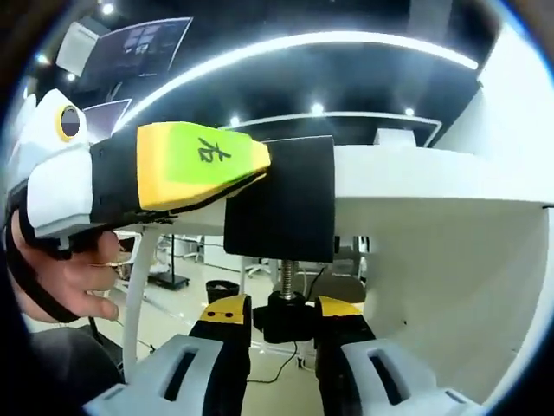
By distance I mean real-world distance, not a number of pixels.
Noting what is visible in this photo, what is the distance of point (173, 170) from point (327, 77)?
9.970 ft

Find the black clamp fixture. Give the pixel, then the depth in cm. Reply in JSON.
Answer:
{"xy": [290, 208], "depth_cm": 7.6}

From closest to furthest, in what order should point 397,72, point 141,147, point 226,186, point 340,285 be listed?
1. point 141,147
2. point 226,186
3. point 340,285
4. point 397,72

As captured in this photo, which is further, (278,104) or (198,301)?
(278,104)

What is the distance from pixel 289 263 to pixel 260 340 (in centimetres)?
106.9

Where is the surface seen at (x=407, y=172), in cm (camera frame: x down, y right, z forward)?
(-1.6, 5.5, 6.8)

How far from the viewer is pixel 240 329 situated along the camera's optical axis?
67 millimetres

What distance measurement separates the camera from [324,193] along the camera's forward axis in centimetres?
7.3

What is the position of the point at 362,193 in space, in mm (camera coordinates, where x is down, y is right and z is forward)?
(-6, 33, 73)

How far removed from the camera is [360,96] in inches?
99.19

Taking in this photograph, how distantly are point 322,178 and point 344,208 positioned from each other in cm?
2.5

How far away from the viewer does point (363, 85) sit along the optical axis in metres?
2.264

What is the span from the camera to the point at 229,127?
338.1 centimetres

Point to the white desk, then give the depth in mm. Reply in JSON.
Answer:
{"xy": [415, 182], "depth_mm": 66}

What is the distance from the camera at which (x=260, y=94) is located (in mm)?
2617

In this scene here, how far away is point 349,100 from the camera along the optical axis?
2.653 metres

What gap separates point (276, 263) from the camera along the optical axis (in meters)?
0.910

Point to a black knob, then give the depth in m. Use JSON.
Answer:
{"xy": [286, 328], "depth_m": 0.083}

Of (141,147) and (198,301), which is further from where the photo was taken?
(198,301)

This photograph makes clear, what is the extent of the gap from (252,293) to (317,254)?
67.13 inches
